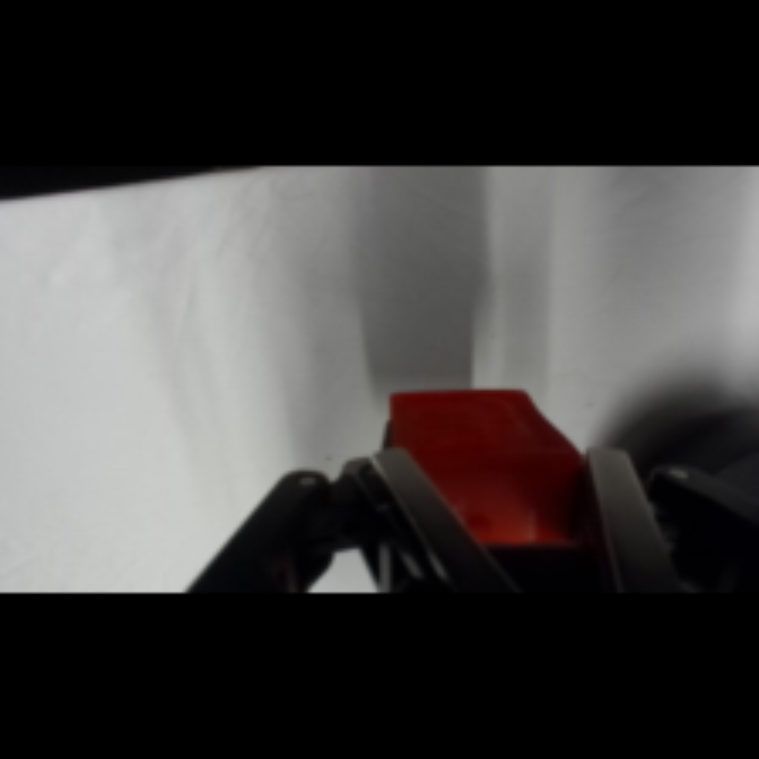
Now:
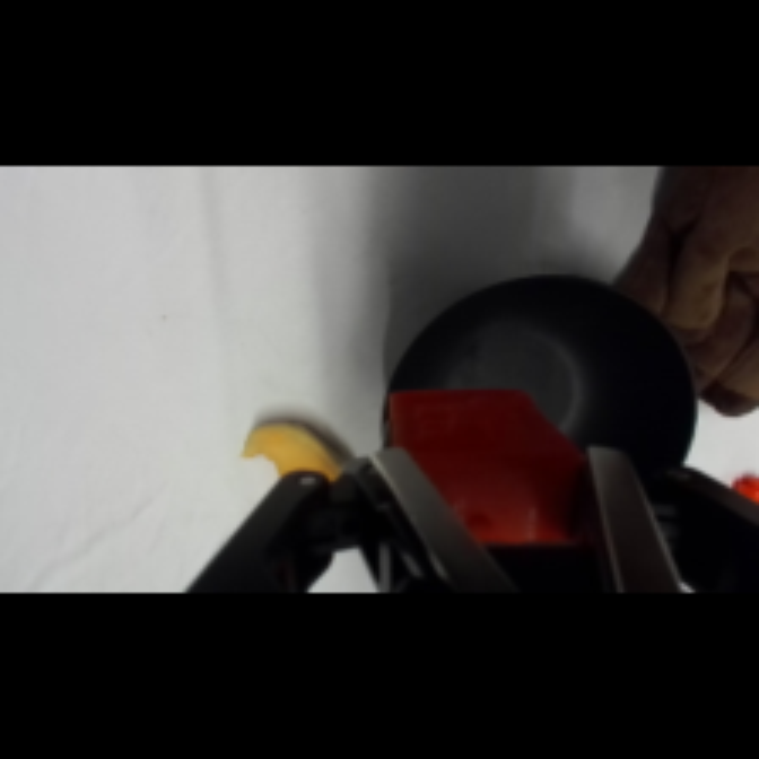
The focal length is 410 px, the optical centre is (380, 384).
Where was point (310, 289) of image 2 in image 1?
hidden
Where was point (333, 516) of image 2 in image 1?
on the gripper
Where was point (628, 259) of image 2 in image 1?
out of view
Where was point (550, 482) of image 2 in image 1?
on the gripper
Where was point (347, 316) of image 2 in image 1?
hidden
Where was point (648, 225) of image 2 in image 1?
out of view
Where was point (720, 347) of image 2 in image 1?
out of view
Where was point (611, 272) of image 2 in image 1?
out of view
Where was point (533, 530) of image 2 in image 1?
on the gripper
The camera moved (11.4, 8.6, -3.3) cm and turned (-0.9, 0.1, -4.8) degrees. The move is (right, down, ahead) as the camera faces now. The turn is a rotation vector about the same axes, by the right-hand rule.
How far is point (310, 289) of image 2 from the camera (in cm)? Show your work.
Match in image 1: hidden, so can't triangulate
Estimated depth ≈ 27.7 cm
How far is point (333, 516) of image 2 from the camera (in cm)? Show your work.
Match in image 1: it moves with the camera, so can't triangulate
Estimated depth ≈ 10.6 cm
